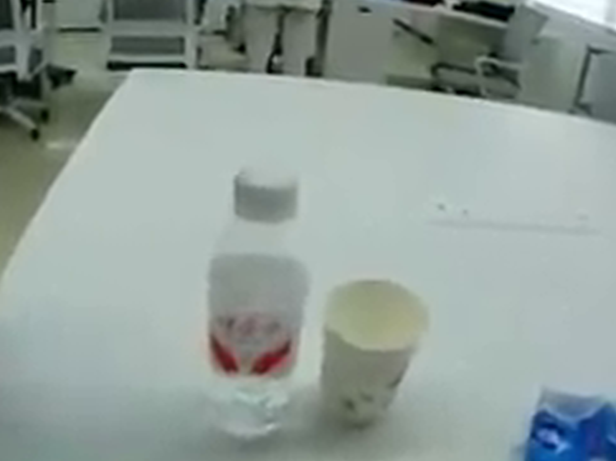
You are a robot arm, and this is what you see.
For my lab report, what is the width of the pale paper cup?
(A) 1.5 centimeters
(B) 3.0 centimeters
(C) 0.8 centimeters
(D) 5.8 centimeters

(D)

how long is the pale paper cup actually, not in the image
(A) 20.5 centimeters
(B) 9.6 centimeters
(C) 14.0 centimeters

(B)

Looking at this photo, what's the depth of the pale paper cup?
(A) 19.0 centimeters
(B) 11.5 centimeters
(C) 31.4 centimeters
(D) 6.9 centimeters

(C)

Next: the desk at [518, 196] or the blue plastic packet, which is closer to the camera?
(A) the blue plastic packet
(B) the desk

(A)

